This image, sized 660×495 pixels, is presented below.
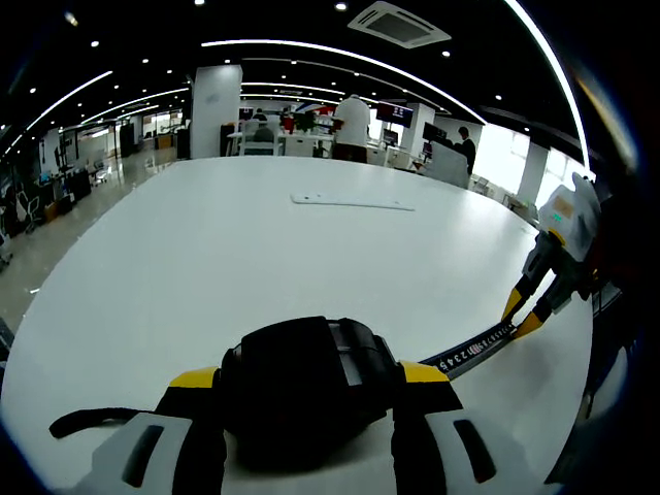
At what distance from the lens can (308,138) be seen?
3244mm

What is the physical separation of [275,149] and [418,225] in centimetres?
289.0

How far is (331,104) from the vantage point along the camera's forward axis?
551.5 centimetres

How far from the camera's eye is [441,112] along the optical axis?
4874 mm

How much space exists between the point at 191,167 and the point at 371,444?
32.78 inches

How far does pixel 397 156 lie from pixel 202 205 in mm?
4861

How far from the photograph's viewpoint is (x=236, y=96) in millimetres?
3836

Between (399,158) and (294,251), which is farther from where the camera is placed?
(399,158)

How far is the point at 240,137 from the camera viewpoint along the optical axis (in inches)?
126.15

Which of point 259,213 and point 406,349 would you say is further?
point 259,213

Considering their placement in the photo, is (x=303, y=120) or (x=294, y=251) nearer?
(x=294, y=251)

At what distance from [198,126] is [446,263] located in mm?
5636

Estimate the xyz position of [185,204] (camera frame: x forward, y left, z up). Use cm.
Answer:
(35.6, 25.6, 11.0)

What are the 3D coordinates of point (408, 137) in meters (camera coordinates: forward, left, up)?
(5.231, -2.637, 3.615)

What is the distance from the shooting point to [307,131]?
138.80 inches

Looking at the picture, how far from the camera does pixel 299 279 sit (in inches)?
9.00

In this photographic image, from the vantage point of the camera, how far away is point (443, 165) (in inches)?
55.82

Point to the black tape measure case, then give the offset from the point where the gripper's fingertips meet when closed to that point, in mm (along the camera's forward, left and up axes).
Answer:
(309,377), offset (-46, 6, 18)
